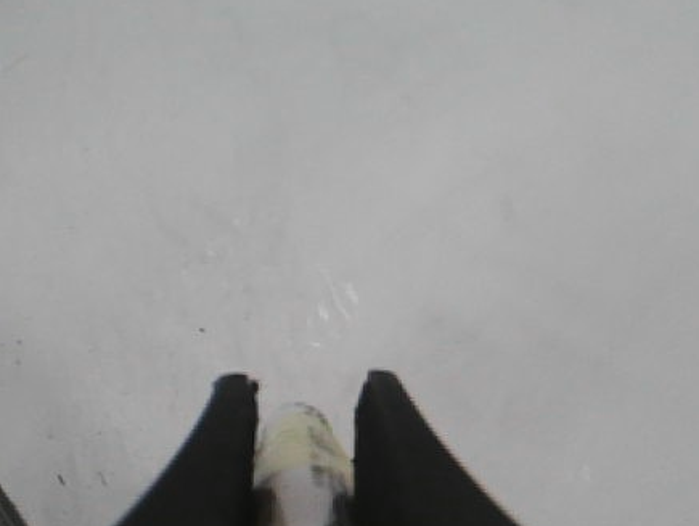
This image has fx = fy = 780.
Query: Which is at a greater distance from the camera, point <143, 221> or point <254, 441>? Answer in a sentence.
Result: Between point <143, 221> and point <254, 441>, the more distant from the lens is point <143, 221>.
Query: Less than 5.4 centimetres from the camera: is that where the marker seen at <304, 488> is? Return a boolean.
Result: False
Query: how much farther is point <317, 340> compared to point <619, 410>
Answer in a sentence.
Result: How much farther point <317, 340> is than point <619, 410> from the camera: 4.6 centimetres.
